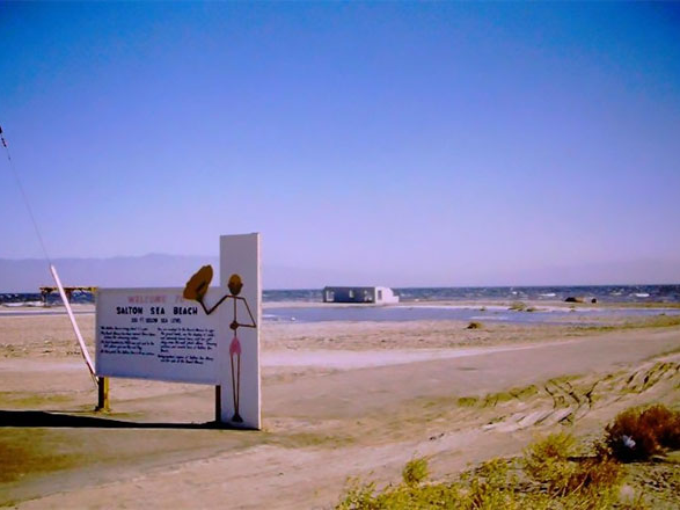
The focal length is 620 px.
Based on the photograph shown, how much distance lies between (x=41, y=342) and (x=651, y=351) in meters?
24.0

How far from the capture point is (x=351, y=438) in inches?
362

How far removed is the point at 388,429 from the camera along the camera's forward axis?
979cm

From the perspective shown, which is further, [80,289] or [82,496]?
[80,289]

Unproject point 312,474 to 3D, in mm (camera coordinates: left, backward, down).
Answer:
(323, -7200, 2563)

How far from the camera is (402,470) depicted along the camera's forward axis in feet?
23.7

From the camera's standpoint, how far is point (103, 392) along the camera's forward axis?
11.3m

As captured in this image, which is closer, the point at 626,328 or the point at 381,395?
the point at 381,395

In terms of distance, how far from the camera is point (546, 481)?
6147mm

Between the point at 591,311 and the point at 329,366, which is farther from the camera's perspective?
the point at 591,311

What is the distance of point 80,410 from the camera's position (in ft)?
37.0

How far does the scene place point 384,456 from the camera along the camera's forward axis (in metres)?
8.06

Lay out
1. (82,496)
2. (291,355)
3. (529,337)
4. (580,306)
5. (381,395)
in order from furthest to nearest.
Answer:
(580,306)
(529,337)
(291,355)
(381,395)
(82,496)

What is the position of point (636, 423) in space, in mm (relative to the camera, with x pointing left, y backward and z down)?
(-3629, -7459, 2064)

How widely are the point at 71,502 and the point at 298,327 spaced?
101ft

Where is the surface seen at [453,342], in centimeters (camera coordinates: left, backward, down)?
(-483, -2610, 372)

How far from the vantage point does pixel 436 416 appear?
10674 mm

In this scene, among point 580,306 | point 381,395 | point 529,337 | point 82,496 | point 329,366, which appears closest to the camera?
point 82,496

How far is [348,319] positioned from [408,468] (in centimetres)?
4004

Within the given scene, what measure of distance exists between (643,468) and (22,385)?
13360 millimetres

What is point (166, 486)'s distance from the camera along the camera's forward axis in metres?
6.73

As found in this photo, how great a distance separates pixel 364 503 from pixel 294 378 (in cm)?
1040

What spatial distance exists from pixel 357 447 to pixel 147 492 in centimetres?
308
